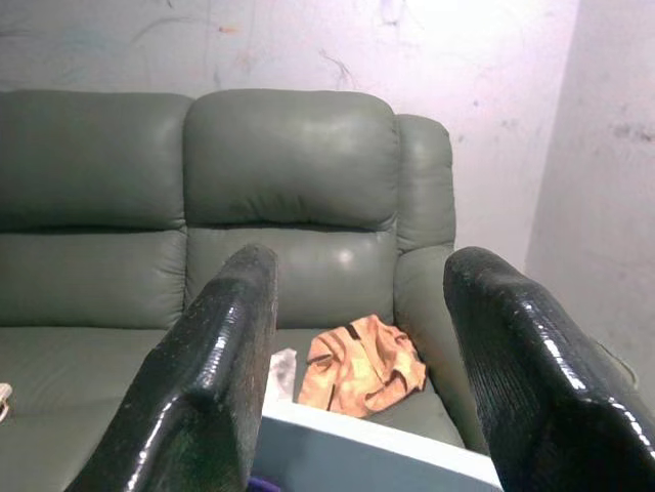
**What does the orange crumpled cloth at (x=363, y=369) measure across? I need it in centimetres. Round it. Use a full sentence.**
The physical width of the orange crumpled cloth at (x=363, y=369) comes out to 25 centimetres.

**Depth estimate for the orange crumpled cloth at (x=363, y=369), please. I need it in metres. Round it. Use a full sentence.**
The z-distance from the camera to the orange crumpled cloth at (x=363, y=369) is 0.81 metres.

